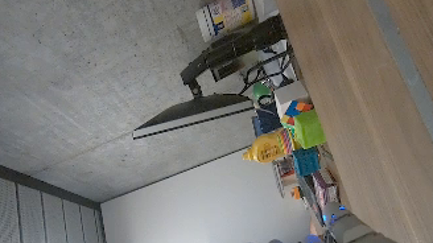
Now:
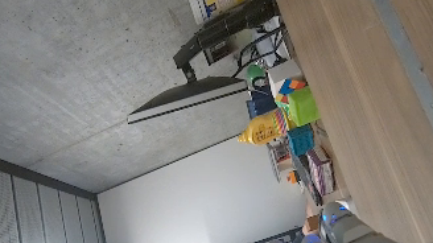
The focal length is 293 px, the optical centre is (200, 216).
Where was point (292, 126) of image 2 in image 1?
[297, 147]
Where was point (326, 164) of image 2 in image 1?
[332, 187]
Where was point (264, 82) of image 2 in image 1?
[270, 101]
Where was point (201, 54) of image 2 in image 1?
[208, 71]
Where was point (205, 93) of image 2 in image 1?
[212, 110]
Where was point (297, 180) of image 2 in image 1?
[301, 196]
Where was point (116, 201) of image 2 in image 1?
[120, 211]
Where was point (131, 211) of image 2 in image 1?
[134, 222]
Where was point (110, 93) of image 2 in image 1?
[116, 105]
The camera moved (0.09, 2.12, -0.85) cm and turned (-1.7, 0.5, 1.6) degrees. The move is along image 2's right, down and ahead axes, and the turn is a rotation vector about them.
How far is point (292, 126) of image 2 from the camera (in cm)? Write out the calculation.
In image 1: (297, 147)
Lens distortion: small, but non-square pixels can throw off triangulation
Estimated depth ~ 77.9 cm
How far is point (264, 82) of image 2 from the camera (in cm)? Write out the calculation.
In image 1: (270, 101)
Lens distortion: small, but non-square pixels can throw off triangulation
Estimated depth ~ 104.1 cm
